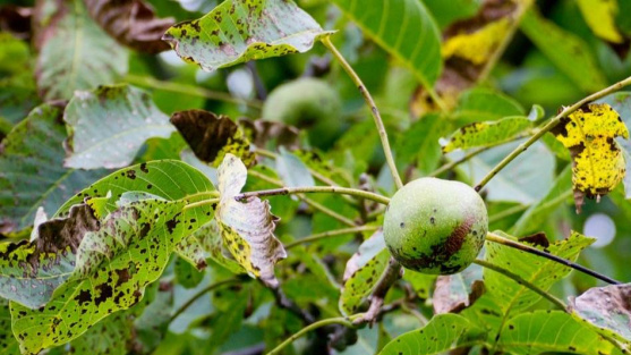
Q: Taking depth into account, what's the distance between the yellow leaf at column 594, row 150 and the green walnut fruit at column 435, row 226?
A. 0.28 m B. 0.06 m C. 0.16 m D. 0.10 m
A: D
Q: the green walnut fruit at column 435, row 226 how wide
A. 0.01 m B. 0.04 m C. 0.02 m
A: B
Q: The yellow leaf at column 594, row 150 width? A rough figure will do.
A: 0.03 m
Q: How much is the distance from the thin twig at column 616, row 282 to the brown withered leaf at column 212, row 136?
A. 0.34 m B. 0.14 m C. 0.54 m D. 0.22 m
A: D
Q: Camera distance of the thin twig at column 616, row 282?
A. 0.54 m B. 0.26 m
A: A
